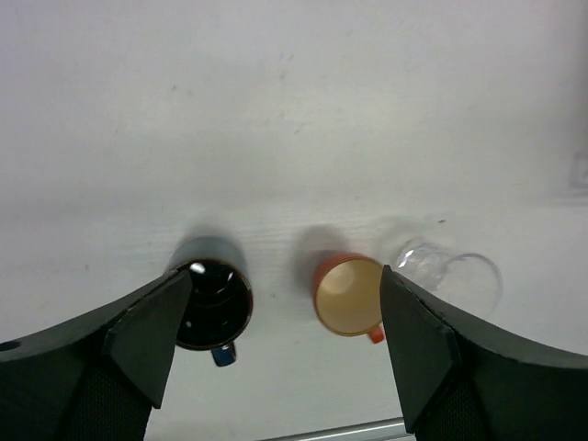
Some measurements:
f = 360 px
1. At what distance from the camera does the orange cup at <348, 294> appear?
Close to 11.1 inches.
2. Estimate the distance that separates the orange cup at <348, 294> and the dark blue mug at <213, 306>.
4.1 inches or so.
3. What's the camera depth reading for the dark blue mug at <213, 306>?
Estimated at 9.9 inches.
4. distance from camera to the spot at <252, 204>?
The camera is 11.8 inches from the spot at <252, 204>.
